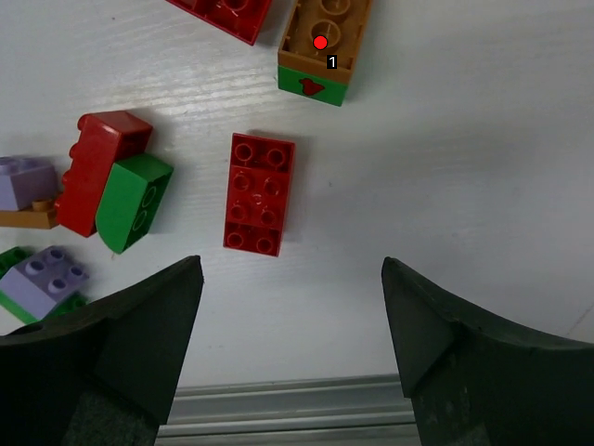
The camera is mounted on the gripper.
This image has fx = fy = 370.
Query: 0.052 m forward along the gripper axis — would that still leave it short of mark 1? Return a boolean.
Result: true
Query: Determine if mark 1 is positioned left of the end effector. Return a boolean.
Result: false
